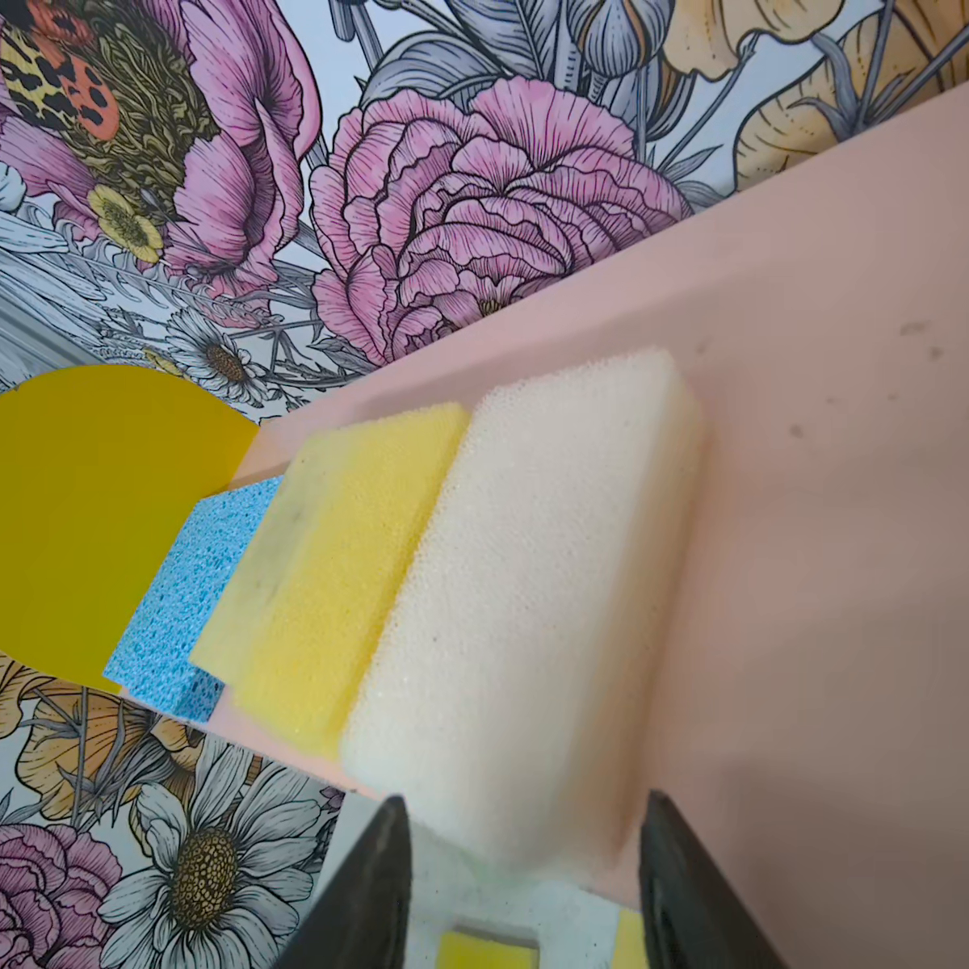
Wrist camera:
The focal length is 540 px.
Q1. Using pixel coordinates with the origin at the top-left corner, does the cream rectangular foam sponge at pixel [498, 715] have a smaller x value than the yellow sponge at pixel [288, 640]?
1) no 2) yes
A1. 1)

Q2. If the camera image is displayed rotated a half-turn, which side, right or left, would the cream rectangular foam sponge at pixel [498, 715] be on relative to the yellow sponge at pixel [288, 640]?
1) right 2) left
A2. 2)

